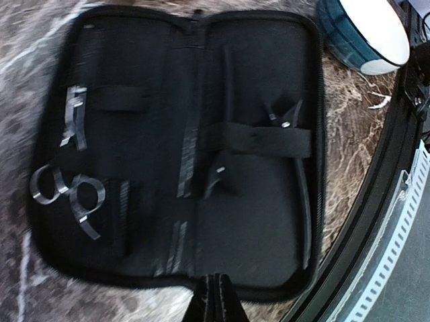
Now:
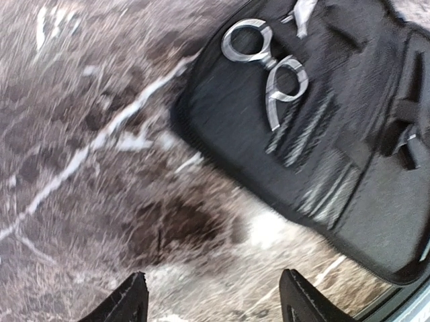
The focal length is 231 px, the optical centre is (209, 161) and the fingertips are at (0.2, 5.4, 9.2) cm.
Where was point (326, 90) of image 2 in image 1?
[120, 183]
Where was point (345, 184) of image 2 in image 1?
[182, 240]
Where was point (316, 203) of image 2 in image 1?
[166, 265]
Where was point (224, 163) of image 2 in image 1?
[82, 274]
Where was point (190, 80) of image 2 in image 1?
[38, 226]
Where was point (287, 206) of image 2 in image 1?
[143, 278]
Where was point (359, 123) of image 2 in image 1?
[168, 184]
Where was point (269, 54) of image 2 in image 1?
[65, 187]
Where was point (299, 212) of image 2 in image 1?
[155, 278]
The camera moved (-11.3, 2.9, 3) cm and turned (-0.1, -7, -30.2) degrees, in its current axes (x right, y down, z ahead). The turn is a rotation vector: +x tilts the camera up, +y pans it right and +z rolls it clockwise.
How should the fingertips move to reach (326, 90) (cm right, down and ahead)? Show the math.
Same point in image 1: (120, 183)
Lens distortion: too large to triangulate
Estimated depth ≈ 12.8 cm
Right of the camera ≈ 7.4 cm
Down from the camera ≈ -4.5 cm
From the fingertips = (right, down, depth) - fingertips = (7.4, -4.5, 12.8) - (0.2, 5.4, 9.2) = (7.2, -9.9, 3.6) cm
Between the fingers? no
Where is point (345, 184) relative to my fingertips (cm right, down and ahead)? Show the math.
Same point in image 1: (182, 240)
Lens distortion: too large to triangulate
Estimated depth ≈ 12.9 cm
Right of the camera ≈ 8.6 cm
Down from the camera ≈ 1.4 cm
From the fingertips = (right, down, depth) - fingertips = (8.6, 1.4, 12.9) - (0.2, 5.4, 9.2) = (8.4, -4.0, 3.7) cm
Between the fingers? no
